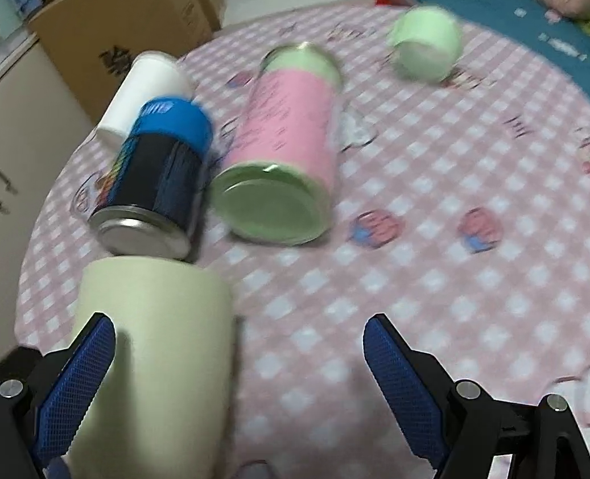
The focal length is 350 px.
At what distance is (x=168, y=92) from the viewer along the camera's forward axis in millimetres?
279

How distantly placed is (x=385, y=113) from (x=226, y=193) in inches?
6.23

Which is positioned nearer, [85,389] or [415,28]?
[85,389]

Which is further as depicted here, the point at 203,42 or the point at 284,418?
the point at 203,42

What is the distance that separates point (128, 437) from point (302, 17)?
0.479m

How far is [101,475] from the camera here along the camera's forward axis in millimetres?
95

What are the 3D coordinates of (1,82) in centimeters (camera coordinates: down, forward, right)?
(-42.9, 62.8, -77.5)

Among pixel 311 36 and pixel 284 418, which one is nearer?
pixel 284 418

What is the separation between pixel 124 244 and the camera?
0.193 m

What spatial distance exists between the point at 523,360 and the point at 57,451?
0.649 feet

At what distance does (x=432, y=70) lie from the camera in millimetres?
259

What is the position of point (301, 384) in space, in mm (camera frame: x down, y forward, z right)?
(74, 168, 5)

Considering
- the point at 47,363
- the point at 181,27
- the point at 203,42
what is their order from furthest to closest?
the point at 203,42
the point at 181,27
the point at 47,363

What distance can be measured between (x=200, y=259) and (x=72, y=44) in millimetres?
1013

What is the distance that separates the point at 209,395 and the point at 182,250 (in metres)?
0.098

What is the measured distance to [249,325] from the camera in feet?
0.629

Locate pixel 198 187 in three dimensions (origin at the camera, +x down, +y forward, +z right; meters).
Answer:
(-0.034, 0.220, -0.062)

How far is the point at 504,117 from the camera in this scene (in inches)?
9.38

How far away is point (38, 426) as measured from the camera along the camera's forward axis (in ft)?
0.181

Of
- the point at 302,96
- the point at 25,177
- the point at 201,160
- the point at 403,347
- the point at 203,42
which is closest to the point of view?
the point at 403,347

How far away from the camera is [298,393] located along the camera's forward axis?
166 mm

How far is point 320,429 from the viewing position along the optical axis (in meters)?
0.153

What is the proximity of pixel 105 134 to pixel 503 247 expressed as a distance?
0.319 m
